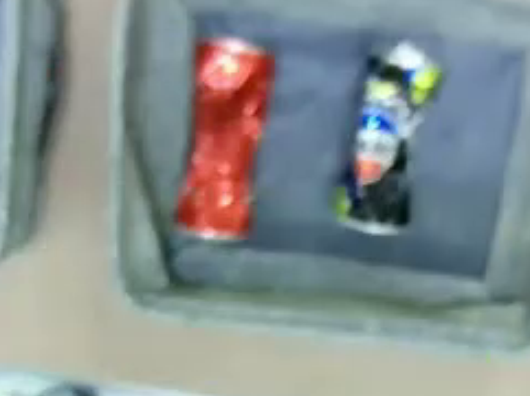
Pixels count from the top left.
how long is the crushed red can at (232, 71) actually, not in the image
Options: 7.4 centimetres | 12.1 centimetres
12.1 centimetres
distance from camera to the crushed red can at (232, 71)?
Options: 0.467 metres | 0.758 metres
0.467 metres
